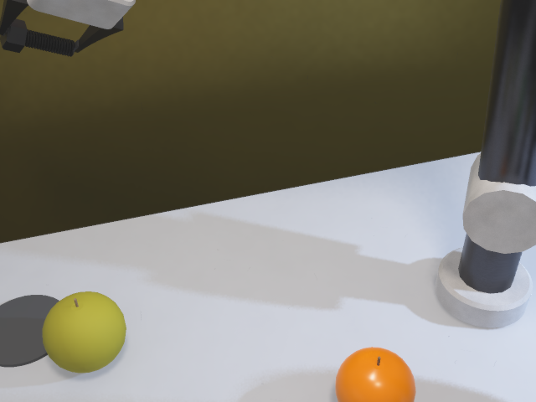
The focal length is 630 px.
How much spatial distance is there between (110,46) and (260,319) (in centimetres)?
47.9

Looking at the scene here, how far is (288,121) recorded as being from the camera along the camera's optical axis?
1095 mm

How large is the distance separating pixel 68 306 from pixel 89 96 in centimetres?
43.8

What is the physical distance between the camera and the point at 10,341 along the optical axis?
2.236 feet

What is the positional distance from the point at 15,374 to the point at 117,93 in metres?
0.47

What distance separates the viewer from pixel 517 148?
0.57 metres

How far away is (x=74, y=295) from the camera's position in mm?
640

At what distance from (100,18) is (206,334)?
35.1 cm

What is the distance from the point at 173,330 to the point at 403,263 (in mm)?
287

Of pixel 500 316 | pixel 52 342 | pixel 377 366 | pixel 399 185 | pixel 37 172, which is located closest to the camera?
pixel 377 366

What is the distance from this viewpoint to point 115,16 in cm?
64.3

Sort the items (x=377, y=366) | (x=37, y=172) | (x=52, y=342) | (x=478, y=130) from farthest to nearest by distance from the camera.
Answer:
(x=478, y=130)
(x=37, y=172)
(x=52, y=342)
(x=377, y=366)

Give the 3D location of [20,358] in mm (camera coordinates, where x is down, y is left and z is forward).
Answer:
(165, 261, 664)

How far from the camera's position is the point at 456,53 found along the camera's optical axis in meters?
1.11

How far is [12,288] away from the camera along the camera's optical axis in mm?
749

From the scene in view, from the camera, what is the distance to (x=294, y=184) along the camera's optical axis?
1.18 metres

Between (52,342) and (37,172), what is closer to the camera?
(52,342)

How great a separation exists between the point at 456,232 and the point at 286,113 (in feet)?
1.29

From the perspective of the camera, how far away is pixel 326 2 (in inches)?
38.62

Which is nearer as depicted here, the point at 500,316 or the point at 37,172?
the point at 500,316

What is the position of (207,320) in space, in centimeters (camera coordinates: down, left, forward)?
(13.3, 6.8, 70.4)

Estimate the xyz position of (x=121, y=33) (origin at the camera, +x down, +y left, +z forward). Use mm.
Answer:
(-245, 215, 921)
